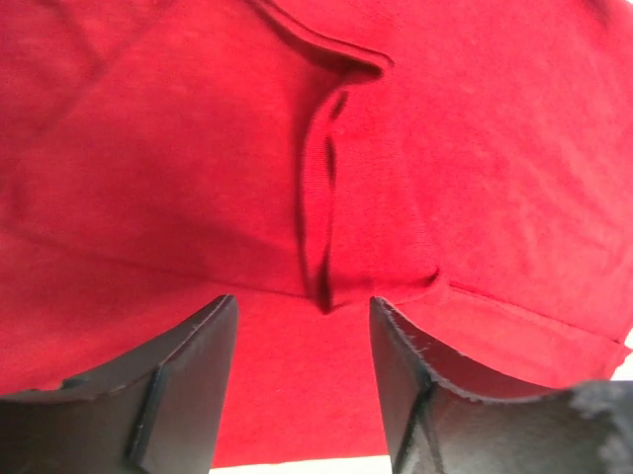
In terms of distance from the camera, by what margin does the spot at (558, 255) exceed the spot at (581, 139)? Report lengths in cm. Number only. 4.6
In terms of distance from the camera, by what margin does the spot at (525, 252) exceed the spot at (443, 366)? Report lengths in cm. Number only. 20.2
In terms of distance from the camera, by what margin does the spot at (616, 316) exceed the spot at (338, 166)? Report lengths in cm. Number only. 25.3
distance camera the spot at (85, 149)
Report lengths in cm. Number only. 12.6
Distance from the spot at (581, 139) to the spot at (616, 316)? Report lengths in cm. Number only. 27.1
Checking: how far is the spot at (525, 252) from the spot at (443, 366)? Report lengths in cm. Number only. 23.8
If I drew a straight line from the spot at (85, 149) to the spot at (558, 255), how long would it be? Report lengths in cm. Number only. 32.6
